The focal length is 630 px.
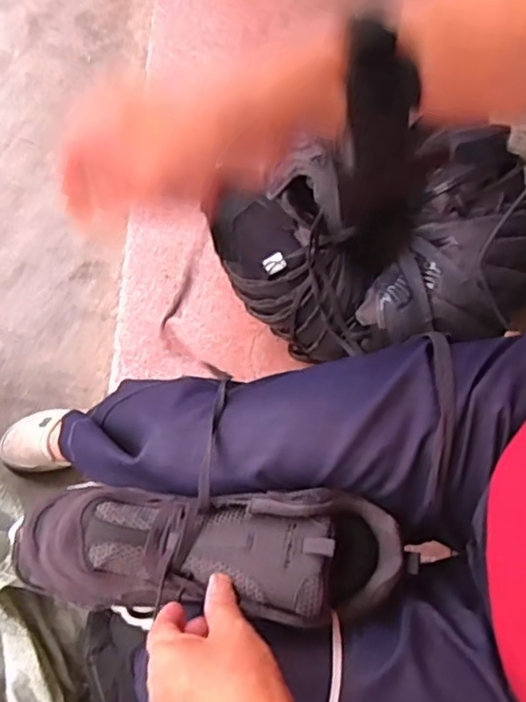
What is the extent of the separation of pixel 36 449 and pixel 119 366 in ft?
0.537

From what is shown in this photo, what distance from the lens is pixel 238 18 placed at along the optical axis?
1.087m

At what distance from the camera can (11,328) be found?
38.60 inches

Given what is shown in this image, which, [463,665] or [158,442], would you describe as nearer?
[463,665]

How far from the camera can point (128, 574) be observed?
1.493ft

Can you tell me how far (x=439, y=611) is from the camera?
44.7cm

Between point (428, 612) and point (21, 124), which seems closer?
point (428, 612)

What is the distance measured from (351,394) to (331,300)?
0.360 metres

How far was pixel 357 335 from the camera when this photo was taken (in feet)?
2.515

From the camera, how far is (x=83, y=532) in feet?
1.474

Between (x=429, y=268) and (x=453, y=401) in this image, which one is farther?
(x=429, y=268)

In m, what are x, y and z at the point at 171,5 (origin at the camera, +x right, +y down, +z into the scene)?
(-0.155, -0.591, 1.101)

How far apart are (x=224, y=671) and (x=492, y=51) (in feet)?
1.102

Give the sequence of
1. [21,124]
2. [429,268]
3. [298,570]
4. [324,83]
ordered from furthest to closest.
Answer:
[21,124] → [429,268] → [298,570] → [324,83]

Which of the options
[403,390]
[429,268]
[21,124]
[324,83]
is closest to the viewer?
[324,83]

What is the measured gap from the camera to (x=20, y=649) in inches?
28.23

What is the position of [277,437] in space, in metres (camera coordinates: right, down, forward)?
(0.011, 0.064, 0.463)

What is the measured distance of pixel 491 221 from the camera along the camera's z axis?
2.600 feet

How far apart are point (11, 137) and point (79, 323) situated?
13.97 inches

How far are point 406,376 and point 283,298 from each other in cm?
38.6

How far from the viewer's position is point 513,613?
41.4cm

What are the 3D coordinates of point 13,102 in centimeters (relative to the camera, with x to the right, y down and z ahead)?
(-41.9, -41.8, 109.6)

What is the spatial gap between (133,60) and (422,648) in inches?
40.27
